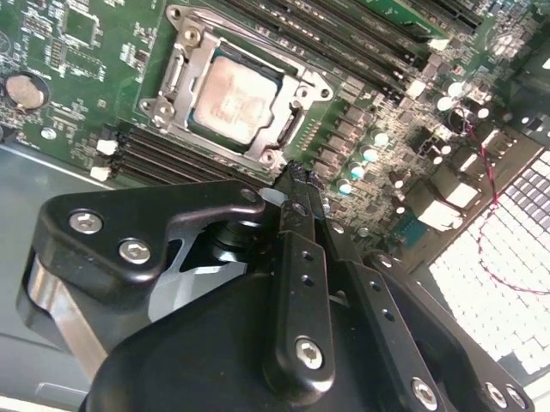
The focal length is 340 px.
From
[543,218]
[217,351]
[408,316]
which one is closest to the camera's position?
[217,351]

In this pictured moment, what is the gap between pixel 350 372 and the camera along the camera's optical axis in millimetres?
70

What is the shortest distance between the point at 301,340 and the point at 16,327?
141 millimetres

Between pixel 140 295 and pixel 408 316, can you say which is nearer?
pixel 140 295

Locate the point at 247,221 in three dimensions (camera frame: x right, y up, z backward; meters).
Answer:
(-0.008, -0.005, -0.107)

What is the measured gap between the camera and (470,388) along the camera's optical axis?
7.7 cm

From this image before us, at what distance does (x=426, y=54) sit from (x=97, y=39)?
185mm

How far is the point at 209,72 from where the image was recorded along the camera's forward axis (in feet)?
0.630

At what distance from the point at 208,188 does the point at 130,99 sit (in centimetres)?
13.8

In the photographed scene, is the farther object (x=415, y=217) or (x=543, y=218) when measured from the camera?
(x=415, y=217)

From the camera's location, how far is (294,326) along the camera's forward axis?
66 mm

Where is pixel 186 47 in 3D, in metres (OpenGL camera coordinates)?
(-0.048, 0.087, -0.187)

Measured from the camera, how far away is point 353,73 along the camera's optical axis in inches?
7.81

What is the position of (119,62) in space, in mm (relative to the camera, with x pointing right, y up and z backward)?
(-89, 82, -196)

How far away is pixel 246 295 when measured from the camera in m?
0.078

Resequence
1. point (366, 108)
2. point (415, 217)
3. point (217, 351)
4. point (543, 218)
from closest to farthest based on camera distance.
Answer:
point (217, 351) → point (543, 218) → point (366, 108) → point (415, 217)

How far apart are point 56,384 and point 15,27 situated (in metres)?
0.186

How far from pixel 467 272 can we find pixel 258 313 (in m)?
0.178

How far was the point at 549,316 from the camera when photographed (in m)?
0.154

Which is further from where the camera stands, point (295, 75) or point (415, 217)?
point (415, 217)

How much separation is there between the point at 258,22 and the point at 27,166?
0.169 m

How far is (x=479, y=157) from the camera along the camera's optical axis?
0.212 m

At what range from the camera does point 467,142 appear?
222 millimetres
